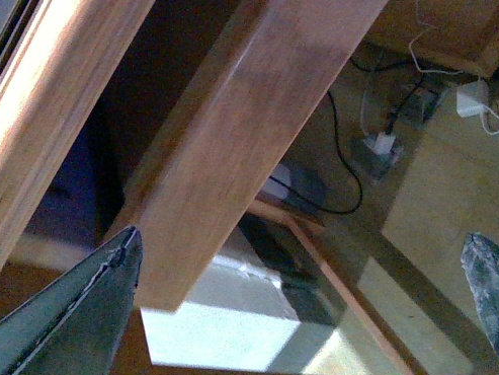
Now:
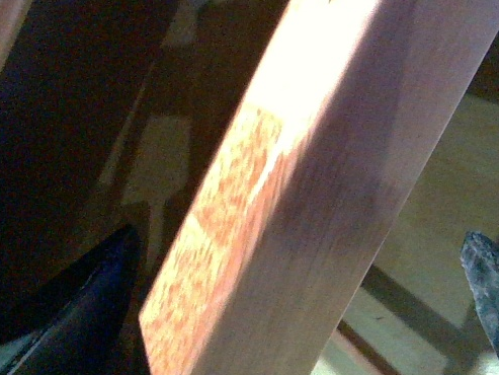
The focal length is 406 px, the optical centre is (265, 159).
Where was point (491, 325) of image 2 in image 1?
on the gripper
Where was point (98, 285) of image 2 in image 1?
on the gripper
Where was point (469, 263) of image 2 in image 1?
on the gripper
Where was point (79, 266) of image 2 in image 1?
on the gripper
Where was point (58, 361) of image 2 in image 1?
on the gripper
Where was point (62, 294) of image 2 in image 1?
on the gripper
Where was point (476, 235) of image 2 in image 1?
on the gripper
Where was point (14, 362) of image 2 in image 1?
on the gripper
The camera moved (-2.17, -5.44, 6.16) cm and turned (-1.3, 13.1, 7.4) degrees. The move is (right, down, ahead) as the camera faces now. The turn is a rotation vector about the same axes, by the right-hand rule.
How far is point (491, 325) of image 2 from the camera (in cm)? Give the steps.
In image 1: it moves with the camera, so can't triangulate
Depth ≈ 9.2 cm
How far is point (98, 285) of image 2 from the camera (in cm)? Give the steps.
In image 1: it moves with the camera, so can't triangulate
Depth ≈ 8.0 cm
